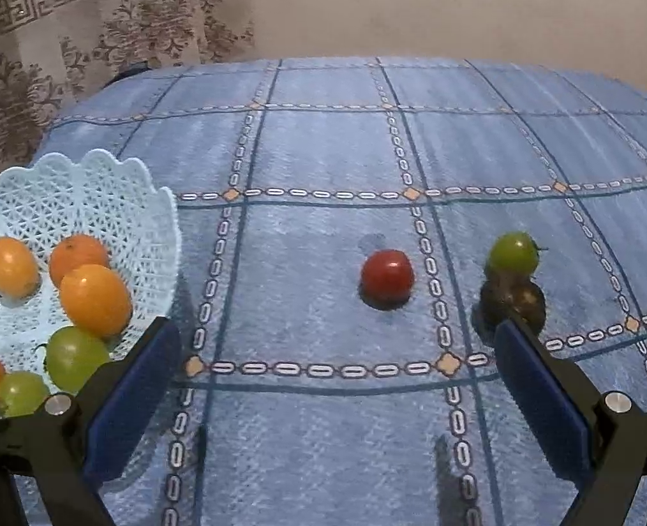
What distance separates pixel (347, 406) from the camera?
It's roughly 0.174m from the lens.
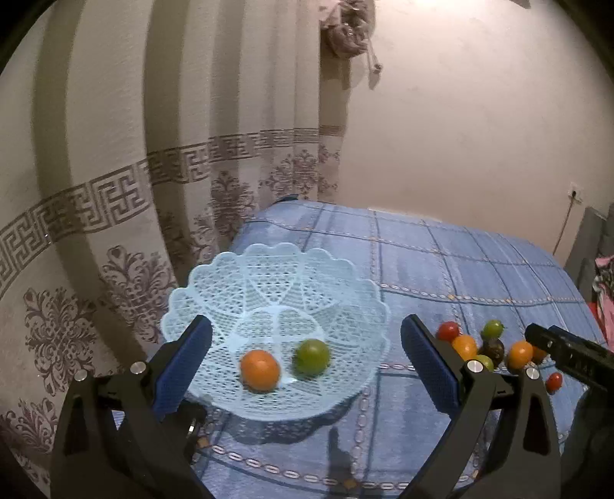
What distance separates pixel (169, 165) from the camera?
It's roughly 0.260m from the lens.
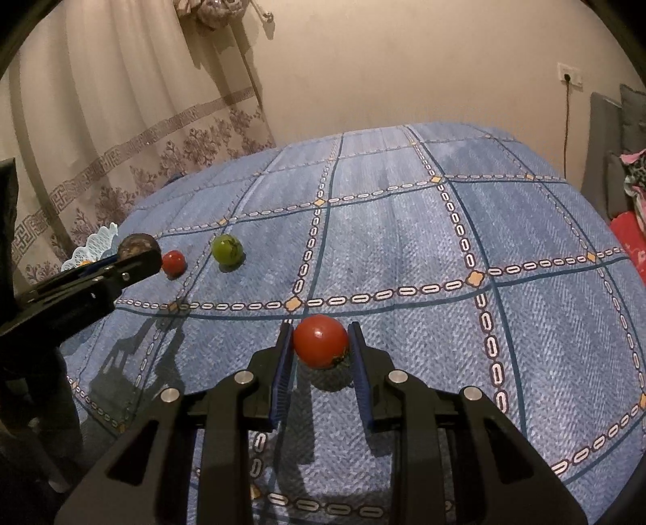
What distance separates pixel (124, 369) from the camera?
It's roughly 0.161m from the lens.
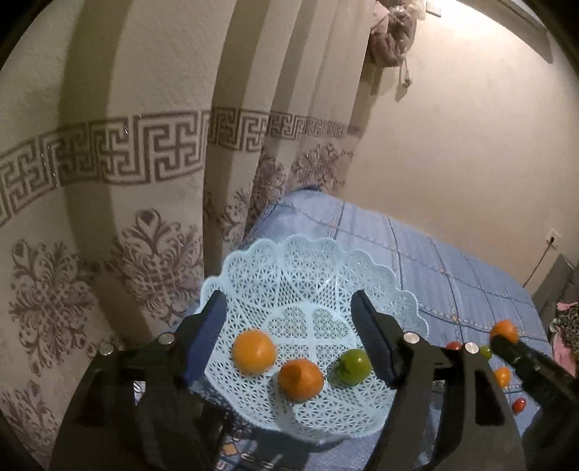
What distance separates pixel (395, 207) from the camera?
It's roughly 1.077m from the lens.
